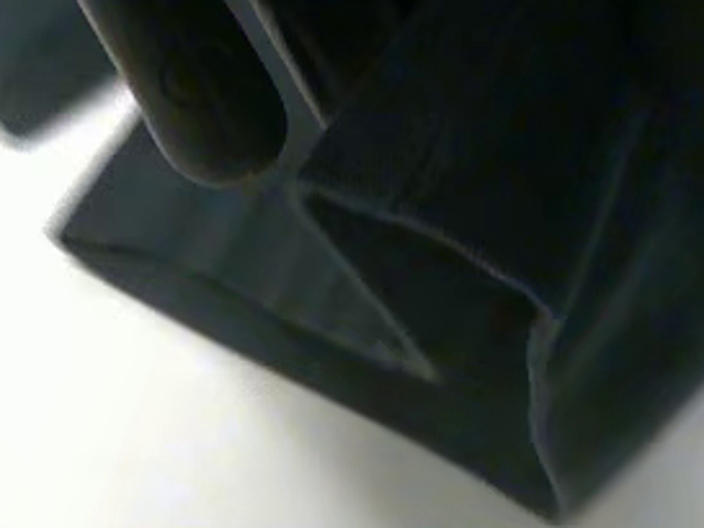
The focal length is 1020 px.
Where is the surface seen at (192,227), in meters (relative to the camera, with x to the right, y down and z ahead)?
(-0.043, -0.010, 0.289)

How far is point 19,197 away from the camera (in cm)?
32.7

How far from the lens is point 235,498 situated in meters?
0.24

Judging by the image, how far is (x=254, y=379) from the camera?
256 mm

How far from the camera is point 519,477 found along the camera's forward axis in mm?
216

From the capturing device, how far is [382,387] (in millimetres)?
238

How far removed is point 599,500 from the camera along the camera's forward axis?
8.20 inches

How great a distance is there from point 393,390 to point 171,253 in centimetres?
8.3

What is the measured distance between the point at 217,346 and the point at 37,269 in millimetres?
73

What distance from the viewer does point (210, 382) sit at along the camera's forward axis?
0.855 ft

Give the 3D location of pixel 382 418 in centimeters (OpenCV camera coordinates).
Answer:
(0.8, 3.5, 23.5)

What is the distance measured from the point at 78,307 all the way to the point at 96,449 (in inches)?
1.78

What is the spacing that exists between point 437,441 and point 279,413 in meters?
0.04

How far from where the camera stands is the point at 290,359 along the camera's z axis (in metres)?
0.25

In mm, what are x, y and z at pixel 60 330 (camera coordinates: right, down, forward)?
(-78, 17, 290)

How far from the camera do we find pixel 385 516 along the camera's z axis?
22.5 centimetres

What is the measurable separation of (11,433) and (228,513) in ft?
0.23
